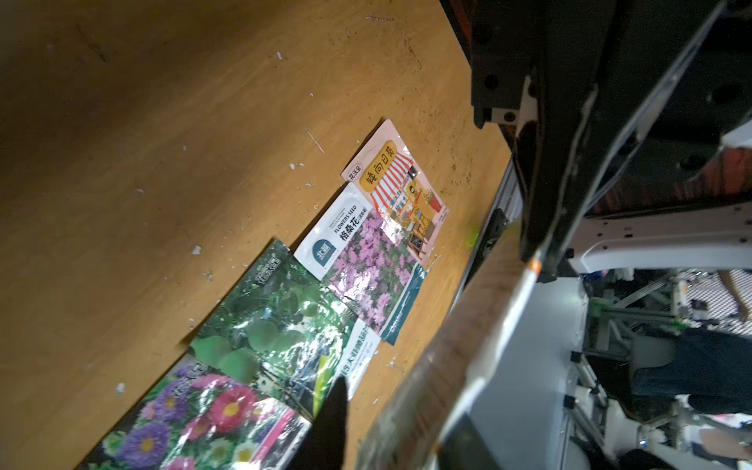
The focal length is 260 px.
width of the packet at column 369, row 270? 0.102 m
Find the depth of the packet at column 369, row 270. 0.338 m
